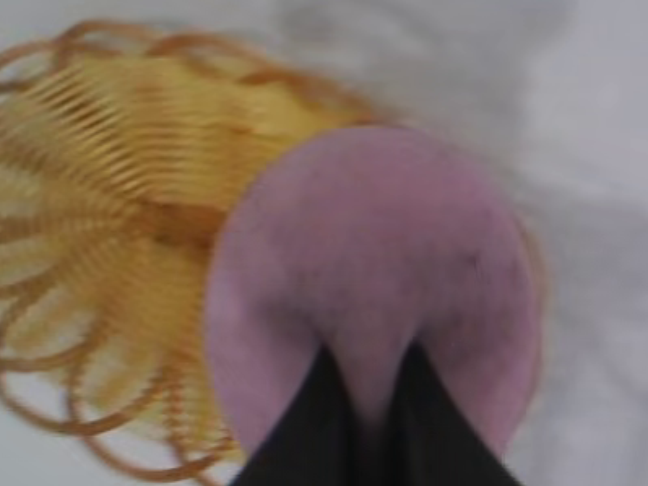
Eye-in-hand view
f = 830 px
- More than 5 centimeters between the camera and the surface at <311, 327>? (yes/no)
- yes
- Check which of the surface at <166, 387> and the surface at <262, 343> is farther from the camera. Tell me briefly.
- It's the surface at <166, 387>.
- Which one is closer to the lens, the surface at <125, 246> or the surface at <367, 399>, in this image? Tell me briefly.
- The surface at <367, 399> is closest.
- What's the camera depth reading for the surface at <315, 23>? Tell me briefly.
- I'd estimate 24.6 centimeters.
